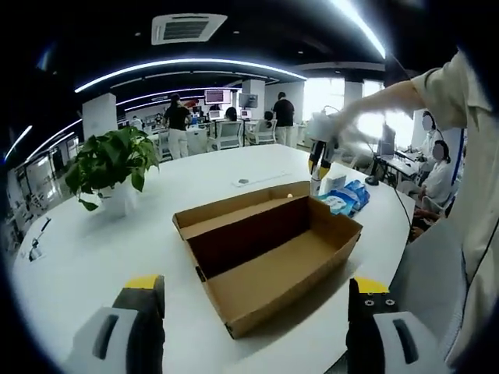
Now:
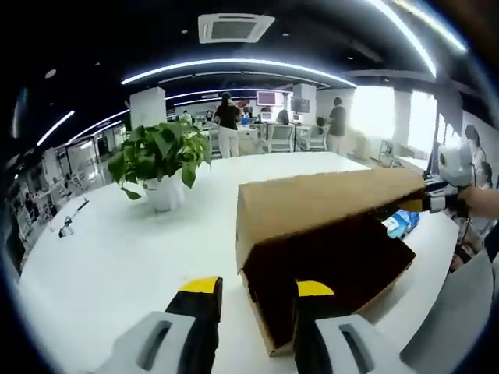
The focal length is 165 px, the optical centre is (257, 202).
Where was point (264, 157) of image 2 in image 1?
[212, 154]
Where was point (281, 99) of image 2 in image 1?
[230, 96]
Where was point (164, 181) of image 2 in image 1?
[116, 188]
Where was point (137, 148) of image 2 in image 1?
[90, 158]
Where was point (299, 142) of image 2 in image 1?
[247, 138]
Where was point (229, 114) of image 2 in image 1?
[178, 116]
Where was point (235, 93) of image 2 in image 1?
[184, 94]
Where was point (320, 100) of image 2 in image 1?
[269, 95]
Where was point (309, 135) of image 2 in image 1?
[257, 130]
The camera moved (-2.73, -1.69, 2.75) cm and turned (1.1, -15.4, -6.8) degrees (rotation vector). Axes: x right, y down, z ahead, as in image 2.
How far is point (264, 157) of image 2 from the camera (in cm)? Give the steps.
Same point in image 1: (212, 154)
Lens distortion: small
With the camera's turn undone = (212, 154) rotated by (-1.1, 15.4, 6.8) degrees = (263, 157)
Disparity in x = 263 - 264 = -1 px, too small to triangulate
Depth ≈ 104.0 cm
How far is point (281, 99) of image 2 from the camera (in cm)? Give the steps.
Same point in image 1: (230, 96)
Lens distortion: too large to triangulate
Depth ≈ 290.3 cm
